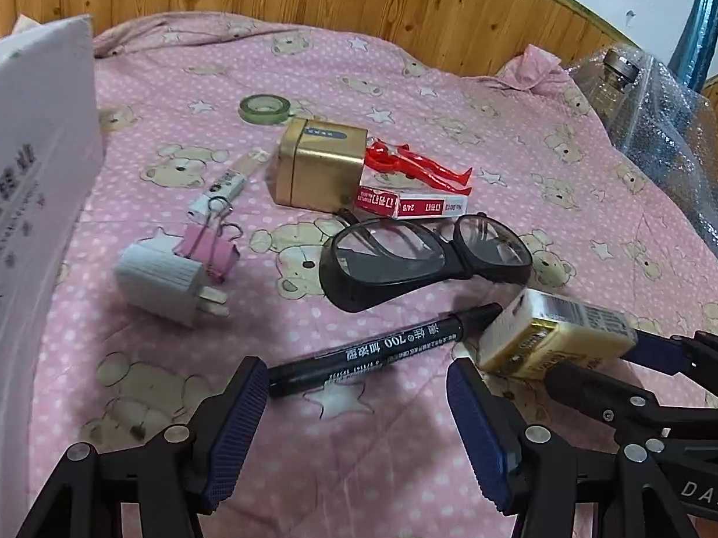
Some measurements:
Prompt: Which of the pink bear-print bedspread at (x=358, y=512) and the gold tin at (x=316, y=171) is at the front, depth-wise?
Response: the pink bear-print bedspread

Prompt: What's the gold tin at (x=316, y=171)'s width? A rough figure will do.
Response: about 2 in

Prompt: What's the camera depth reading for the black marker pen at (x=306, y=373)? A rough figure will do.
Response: about 6 in

